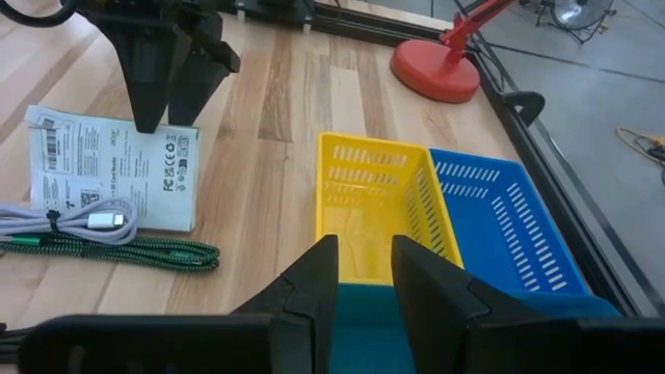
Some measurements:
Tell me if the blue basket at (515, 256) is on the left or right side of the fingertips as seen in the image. right
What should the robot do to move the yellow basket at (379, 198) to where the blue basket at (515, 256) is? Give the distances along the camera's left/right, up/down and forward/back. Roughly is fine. right 5 inches, down 2 inches, back 1 inch
